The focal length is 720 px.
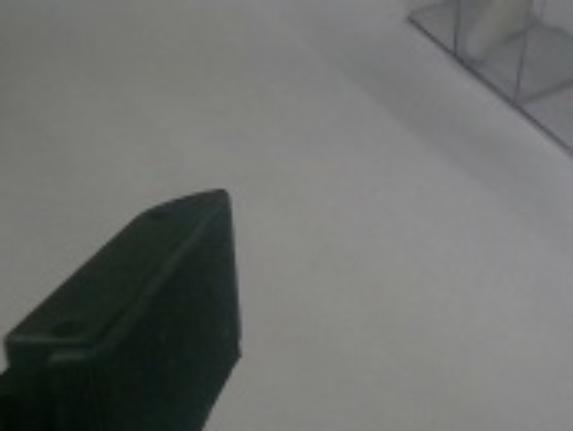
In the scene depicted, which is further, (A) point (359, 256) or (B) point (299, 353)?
(A) point (359, 256)

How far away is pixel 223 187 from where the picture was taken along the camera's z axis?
25.7 cm

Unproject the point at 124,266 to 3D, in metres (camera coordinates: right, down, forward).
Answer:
(-0.016, 0.005, 0.080)

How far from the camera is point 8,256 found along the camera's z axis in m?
0.241

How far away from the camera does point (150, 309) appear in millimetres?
74

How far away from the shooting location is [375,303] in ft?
0.709

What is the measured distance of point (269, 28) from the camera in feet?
1.080

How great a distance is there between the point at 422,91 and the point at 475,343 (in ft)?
0.406

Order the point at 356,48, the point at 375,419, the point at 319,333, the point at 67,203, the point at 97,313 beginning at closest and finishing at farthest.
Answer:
the point at 97,313 < the point at 375,419 < the point at 319,333 < the point at 67,203 < the point at 356,48

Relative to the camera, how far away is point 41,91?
303 millimetres

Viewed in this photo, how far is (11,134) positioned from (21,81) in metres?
0.034

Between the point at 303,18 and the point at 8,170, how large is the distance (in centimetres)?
14.3

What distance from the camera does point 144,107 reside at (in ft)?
0.955

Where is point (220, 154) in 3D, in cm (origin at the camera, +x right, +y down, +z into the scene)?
(-2.3, -2.2, 26.9)

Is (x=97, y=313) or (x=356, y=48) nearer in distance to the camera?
(x=97, y=313)

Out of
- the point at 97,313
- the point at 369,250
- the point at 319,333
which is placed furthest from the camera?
the point at 369,250

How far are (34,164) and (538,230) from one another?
0.579 feet

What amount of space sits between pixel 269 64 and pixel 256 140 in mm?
50

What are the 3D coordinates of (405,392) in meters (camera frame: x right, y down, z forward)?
(0.033, 0.048, 0.194)

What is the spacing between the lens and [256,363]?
20.5 centimetres

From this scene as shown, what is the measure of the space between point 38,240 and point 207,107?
8.1 centimetres

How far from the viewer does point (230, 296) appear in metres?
0.097

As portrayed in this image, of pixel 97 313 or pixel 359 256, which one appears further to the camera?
pixel 359 256
